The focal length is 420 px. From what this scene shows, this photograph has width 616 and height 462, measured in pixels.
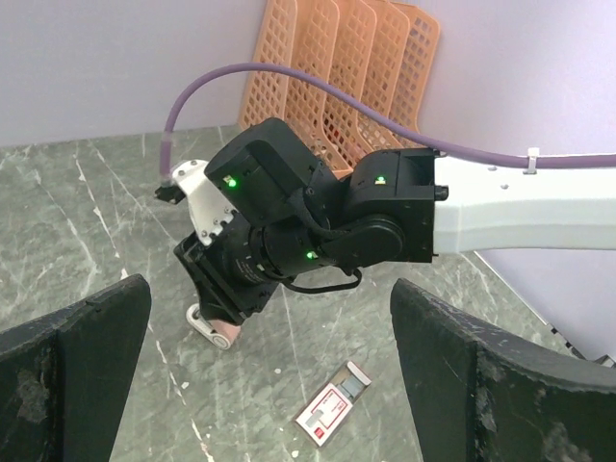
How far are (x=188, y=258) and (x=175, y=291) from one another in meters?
0.18

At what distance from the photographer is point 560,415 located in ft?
0.19

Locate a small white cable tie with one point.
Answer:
(532, 159)

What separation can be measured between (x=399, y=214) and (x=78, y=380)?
0.22 metres

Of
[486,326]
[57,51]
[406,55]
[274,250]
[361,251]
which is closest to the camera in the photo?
[486,326]

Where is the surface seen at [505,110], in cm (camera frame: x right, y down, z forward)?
(35.0, -21.4, 75.3)

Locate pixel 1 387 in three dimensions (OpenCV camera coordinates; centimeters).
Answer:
(-5.3, 2.7, 6.8)

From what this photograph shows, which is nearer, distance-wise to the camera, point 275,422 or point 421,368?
point 421,368

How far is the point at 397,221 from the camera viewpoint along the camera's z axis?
0.28m

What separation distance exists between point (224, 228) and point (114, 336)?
10.32 inches

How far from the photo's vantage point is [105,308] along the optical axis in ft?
0.36

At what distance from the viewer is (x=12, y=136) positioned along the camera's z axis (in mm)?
597

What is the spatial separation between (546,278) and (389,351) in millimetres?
380

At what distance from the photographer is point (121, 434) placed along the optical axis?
0.40 meters

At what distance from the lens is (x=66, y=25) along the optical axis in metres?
0.54

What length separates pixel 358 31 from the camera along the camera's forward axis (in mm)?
739

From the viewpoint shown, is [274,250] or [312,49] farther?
[312,49]

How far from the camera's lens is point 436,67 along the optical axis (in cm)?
84.0
